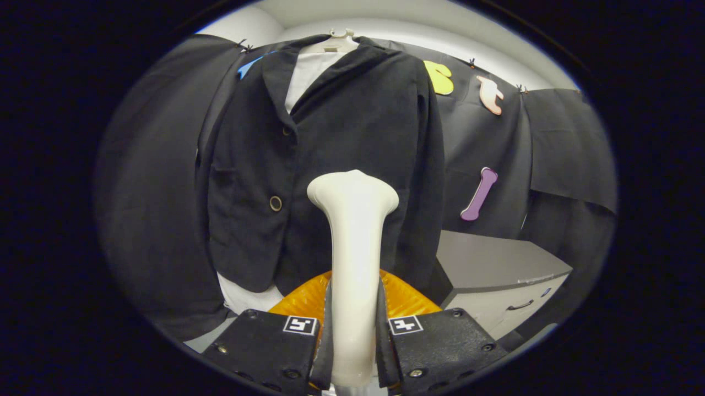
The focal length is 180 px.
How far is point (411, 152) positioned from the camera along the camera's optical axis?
0.257 meters

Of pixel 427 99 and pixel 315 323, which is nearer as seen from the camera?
pixel 315 323

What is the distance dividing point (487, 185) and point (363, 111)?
0.778 metres

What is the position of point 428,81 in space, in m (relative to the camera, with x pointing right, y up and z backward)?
(0.146, 0.284, -0.260)

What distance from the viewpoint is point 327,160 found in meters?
0.231

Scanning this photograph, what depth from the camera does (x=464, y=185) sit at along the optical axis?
69.4 cm

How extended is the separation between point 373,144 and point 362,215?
0.484 feet

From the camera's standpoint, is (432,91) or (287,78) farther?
(432,91)

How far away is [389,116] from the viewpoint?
23.9 cm

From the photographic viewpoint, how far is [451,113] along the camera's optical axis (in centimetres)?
61.2

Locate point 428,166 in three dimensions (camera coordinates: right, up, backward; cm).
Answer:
(11.7, 6.4, -27.2)

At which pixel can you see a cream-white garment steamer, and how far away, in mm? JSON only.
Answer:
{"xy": [352, 242], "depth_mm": 124}

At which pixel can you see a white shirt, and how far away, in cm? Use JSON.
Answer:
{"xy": [308, 71], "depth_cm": 22.7}

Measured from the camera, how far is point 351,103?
22.9 cm

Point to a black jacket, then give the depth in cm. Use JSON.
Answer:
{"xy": [325, 165], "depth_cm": 23.1}

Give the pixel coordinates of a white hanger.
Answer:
[341, 37]

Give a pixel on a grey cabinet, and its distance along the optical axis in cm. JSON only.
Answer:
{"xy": [495, 269], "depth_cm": 23.8}

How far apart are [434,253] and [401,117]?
0.251 m

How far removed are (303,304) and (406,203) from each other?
20.3 centimetres

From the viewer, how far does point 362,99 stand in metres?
0.229

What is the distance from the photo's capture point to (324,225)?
23.3 cm

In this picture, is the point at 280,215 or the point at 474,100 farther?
the point at 474,100
